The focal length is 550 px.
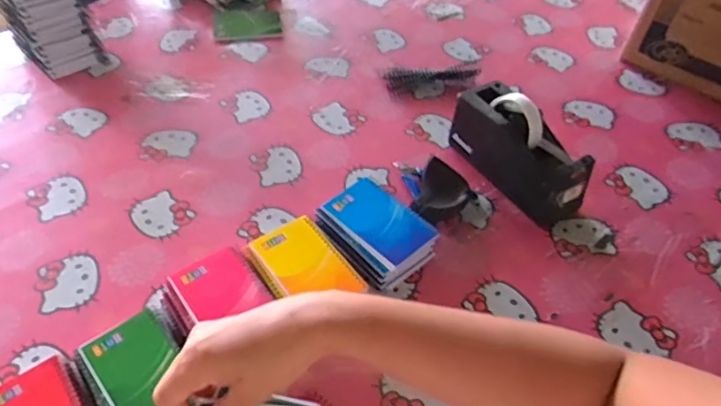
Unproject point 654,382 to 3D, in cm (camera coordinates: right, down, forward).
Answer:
(17.7, 11.0, 33.9)

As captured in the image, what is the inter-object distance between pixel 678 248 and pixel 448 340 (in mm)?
523

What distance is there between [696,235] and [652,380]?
490 millimetres

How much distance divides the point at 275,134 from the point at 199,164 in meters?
0.127

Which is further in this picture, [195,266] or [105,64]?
[105,64]

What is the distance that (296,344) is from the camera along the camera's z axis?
0.328 meters

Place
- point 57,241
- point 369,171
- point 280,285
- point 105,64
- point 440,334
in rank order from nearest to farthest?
point 440,334, point 280,285, point 57,241, point 369,171, point 105,64

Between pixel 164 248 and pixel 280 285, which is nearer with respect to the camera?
pixel 280 285

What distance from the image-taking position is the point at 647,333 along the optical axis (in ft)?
2.116

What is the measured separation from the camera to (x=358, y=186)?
71.6 cm

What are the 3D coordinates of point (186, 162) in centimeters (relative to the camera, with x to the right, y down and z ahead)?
(-25.7, -5.9, 79.2)

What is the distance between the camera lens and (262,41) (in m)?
1.033

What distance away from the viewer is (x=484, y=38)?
106.8cm

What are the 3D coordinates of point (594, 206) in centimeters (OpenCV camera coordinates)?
(32.1, 0.6, 78.0)

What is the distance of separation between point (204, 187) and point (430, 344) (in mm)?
501

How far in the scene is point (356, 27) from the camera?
107.5 cm

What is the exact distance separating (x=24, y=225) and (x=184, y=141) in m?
0.249

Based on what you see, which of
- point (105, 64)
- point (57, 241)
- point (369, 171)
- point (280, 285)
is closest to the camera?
point (280, 285)

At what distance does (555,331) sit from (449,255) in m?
0.325

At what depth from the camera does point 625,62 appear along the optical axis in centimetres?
103.7

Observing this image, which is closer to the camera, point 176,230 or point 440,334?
point 440,334

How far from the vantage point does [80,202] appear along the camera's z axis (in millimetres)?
724

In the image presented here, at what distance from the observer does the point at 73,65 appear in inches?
36.00
